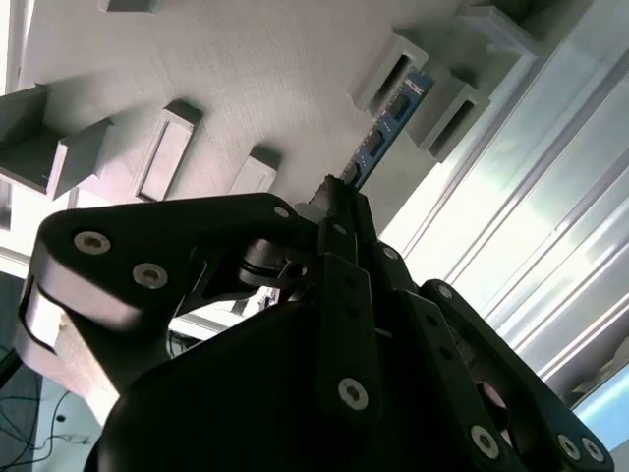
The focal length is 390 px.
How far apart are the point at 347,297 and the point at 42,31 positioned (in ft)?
0.653

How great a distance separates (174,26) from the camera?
18.1cm

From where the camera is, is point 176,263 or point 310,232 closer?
point 176,263

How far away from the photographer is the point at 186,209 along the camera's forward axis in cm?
9.8

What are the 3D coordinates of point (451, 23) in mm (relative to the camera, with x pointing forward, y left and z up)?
(178, -64, 97)

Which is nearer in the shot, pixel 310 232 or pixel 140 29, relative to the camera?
pixel 310 232

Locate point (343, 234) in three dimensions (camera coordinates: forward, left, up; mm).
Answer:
(123, -9, -1)

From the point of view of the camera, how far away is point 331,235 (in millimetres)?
118

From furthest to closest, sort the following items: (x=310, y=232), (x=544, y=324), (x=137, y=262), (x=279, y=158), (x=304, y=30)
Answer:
(x=544, y=324) → (x=279, y=158) → (x=304, y=30) → (x=310, y=232) → (x=137, y=262)

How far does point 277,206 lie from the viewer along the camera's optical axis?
0.120 meters

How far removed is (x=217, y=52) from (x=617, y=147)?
8.60 inches

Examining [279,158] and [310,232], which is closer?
[310,232]

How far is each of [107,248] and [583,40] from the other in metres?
0.224

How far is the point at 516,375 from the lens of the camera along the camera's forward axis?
0.097m

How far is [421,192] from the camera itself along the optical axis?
227 mm

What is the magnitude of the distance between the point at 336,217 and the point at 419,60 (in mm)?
83

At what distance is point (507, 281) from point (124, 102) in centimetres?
25.5

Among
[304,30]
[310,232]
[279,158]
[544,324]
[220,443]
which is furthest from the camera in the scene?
[544,324]

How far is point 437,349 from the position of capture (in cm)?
8.5

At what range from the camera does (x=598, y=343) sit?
0.933ft

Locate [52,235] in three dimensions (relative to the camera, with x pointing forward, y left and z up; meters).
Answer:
(0.074, 0.050, -0.001)

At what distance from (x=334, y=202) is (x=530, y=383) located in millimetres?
82

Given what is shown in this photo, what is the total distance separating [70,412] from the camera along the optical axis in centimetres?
151.9
